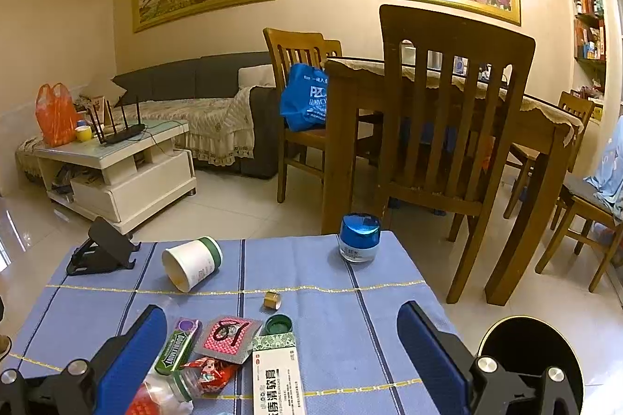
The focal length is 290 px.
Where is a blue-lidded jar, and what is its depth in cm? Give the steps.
Pixel: (359, 236)
Edge pixels: (357, 264), (360, 213)
Span in pixels = √((360 - 357)² + (264 - 213)²) = 51 px
Actual span ≈ 7.9 cm
Distance from the camera = focal length × actual span / span in pixels = 290 × 7.9 / 51 = 44.9 cm
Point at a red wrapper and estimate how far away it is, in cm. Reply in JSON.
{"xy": [212, 373], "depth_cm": 24.9}
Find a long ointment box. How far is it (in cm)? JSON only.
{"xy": [282, 409], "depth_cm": 21.7}
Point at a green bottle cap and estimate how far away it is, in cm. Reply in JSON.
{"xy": [278, 324], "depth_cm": 32.6}
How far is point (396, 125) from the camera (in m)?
0.722
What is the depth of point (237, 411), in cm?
23.9
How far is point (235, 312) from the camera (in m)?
0.355
